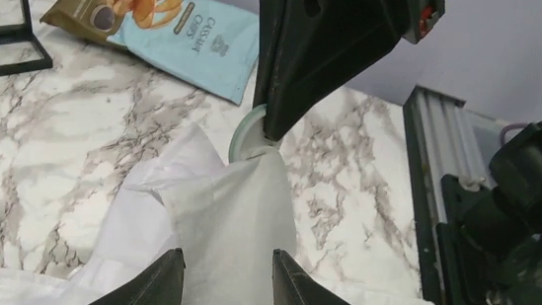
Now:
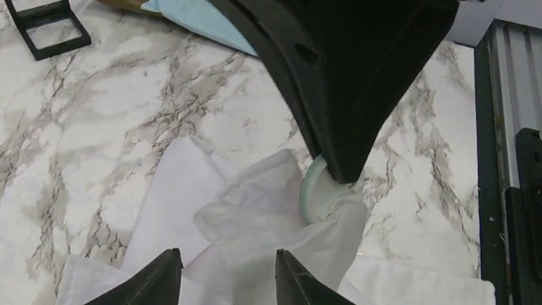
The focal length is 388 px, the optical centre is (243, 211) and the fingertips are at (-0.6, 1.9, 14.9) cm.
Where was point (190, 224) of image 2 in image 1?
[157, 239]
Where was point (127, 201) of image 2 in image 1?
[88, 219]
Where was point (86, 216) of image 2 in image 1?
[42, 232]
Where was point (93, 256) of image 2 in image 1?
[49, 272]
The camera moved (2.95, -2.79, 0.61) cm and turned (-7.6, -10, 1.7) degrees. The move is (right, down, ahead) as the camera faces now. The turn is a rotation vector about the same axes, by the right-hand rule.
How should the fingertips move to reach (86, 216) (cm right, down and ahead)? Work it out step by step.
In image 1: (42, 232)
Lens distortion: small
Without the rotation = (42, 232) rotated by (7.6, 10, -1.7) degrees = (121, 185)
Parallax in x = 121 − 86 = 35 px
Pixels from centre = 121 − 243 = -122 px
Depth = (focal length × move right − pixels from centre × move ahead) ÷ parallax = (388 × 2.95 − (-122) × 0.61) ÷ 35 = (1144.6 − (-74.42)) ÷ 35 = 1219.02 ÷ 35 = 34.8 cm
Right of the camera = (x − centre x) × depth ÷ focal length = (86 − 243) × 34.8 ÷ 388 = -14.1 cm
Down from the camera = (y − centre y) × depth ÷ focal length = (216 − 211) × 34.8 ÷ 388 = 0.4 cm
From the fingertips = (right, down, depth) − fingertips = (-14.1, 0.4, 34.8) − (-0.6, 1.9, 14.9) = (-13.5, -1.5, 19.9) cm
Between the fingers? no
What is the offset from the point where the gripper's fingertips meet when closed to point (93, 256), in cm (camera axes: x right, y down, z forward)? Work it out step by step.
In image 1: (49, 272)
Lens distortion: small
Without the rotation = (49, 272) rotated by (7.6, 10, -1.7) degrees = (130, 222)
Parallax in x = 130 − 93 = 37 px
Pixels from centre = 130 − 243 = -113 px
Depth = (focal length × move right − pixels from centre × move ahead) ÷ parallax = (388 × 2.95 − (-113) × 0.61) ÷ 37 = (1144.6 − (-68.93)) ÷ 37 = 1213.53 ÷ 37 = 32.8 cm
Right of the camera ≈ -12.8 cm
Down from the camera ≈ 3.8 cm
From the fingertips = (right, down, depth) − fingertips = (-12.8, 3.8, 32.8) − (-0.6, 1.9, 14.9) = (-12.2, 1.9, 17.9) cm
Between the fingers? no
